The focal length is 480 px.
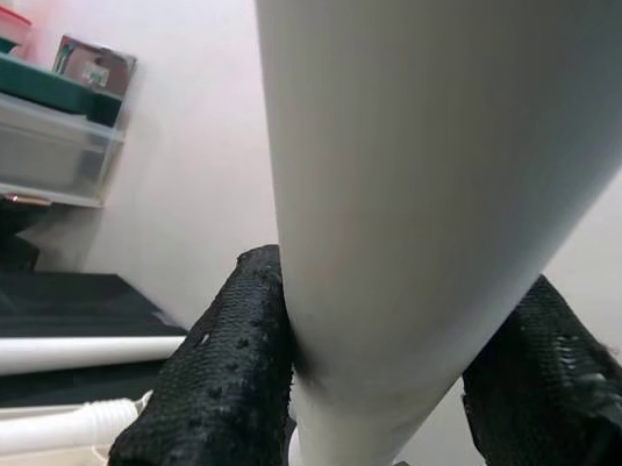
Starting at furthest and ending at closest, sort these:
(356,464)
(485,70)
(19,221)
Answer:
(19,221)
(356,464)
(485,70)

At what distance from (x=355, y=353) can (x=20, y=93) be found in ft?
2.914

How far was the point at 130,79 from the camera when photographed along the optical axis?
2.976 ft

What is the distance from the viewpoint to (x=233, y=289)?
0.247 feet

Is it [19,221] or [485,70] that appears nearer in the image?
[485,70]

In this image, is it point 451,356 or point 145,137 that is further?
point 145,137

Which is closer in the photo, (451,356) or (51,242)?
(451,356)

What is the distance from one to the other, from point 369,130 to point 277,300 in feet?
0.095

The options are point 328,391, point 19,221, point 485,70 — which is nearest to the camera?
point 485,70

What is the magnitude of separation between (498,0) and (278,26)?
2.6 centimetres

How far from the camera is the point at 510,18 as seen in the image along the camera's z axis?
47 millimetres

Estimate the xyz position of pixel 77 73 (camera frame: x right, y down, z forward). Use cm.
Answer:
(-46.8, -32.1, 97.9)

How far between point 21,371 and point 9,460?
0.461ft

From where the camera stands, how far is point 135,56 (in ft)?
2.995

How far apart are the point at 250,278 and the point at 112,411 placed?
39.0cm

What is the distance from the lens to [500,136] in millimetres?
56

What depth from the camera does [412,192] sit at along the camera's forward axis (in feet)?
0.207

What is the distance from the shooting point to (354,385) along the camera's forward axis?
7.4 centimetres

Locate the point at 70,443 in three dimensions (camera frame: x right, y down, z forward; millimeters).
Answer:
(-174, 153, 361)

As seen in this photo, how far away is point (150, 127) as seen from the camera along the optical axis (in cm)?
87.8

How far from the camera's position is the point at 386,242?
6.9 cm

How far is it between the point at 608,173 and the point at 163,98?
0.894 meters

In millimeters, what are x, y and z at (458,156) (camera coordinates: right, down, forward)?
(19, -10, 59)
